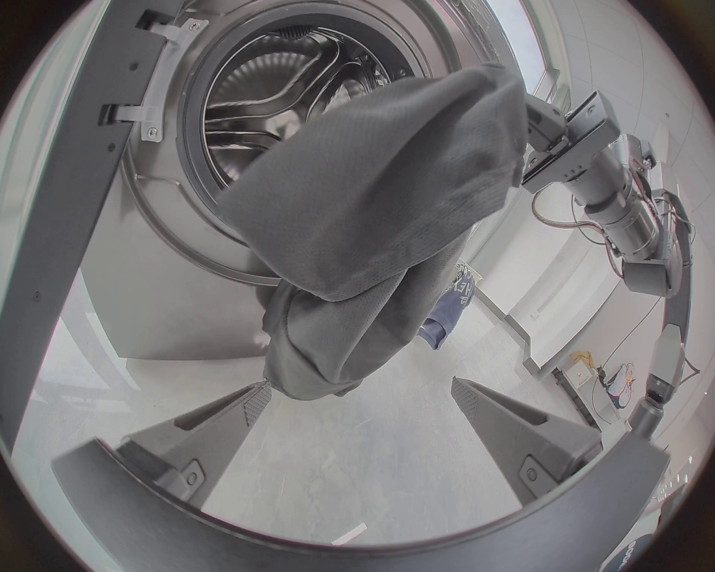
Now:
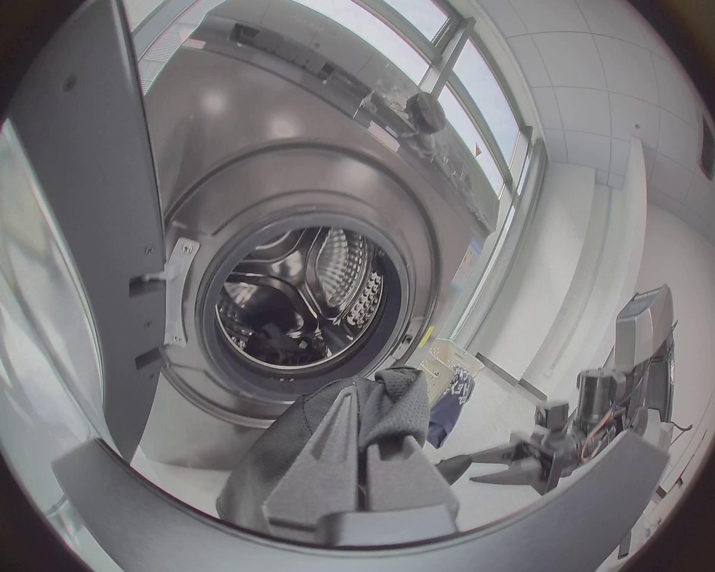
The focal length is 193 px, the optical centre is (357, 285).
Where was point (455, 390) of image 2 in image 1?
[457, 287]
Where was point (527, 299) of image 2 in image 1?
[528, 235]
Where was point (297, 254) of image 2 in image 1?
[296, 114]
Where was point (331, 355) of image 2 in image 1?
hidden
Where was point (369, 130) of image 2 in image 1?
out of view
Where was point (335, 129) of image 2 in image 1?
out of view
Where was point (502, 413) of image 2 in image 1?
[490, 338]
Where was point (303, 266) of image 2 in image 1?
[303, 126]
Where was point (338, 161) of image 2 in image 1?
out of view
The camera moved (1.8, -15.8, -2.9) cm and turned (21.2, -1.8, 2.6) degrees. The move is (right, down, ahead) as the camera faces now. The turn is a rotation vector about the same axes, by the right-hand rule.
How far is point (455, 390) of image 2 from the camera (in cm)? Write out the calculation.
Same point in image 1: (457, 287)
Lens distortion: too large to triangulate
Estimated depth ≈ 57.7 cm
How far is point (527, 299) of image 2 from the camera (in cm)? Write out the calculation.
Same point in image 1: (528, 235)
Lens distortion: too large to triangulate
Estimated depth ≈ 169.7 cm
